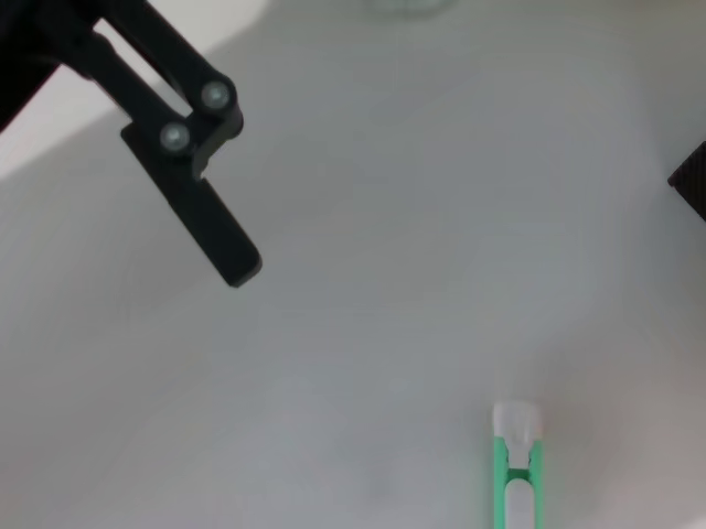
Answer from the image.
Prompt: How far from the camera would you say the spot at pixel (388, 169) is?
Response: 253 mm.

Prompt: How far does the camera sit from the spot at pixel (470, 385)?
Response: 232 mm.

Prompt: Report the point-to-point distance between the spot at pixel (667, 45) and the spot at pixel (114, 489).
Response: 259 mm.

Prompt: Tell me how far into the scene the spot at pixel (667, 45) sits, measured from the camera.
Response: 253 mm.

Prompt: Compute the depth of the spot at pixel (35, 280) in camera coordinates.
Response: 258 mm.

Prompt: i need the depth for the spot at pixel (440, 61)
Response: 261 mm.

Prompt: camera to the spot at pixel (270, 213) distance pls
Response: 254 mm.

